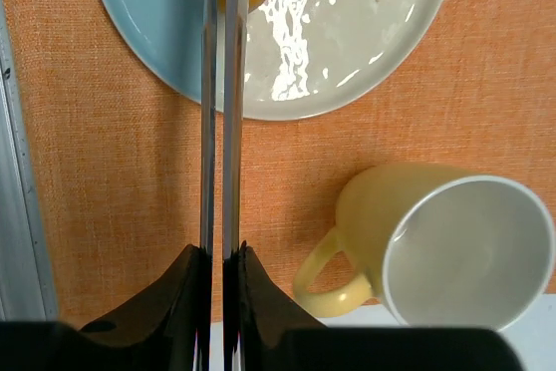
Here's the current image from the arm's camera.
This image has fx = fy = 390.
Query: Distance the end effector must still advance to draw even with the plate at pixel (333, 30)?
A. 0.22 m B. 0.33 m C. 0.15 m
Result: C.
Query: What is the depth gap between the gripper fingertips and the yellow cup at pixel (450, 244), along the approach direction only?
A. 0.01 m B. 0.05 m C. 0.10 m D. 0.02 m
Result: B.
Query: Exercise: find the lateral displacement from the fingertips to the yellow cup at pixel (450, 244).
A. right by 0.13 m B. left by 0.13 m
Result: A.
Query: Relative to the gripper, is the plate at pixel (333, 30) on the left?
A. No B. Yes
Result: A.
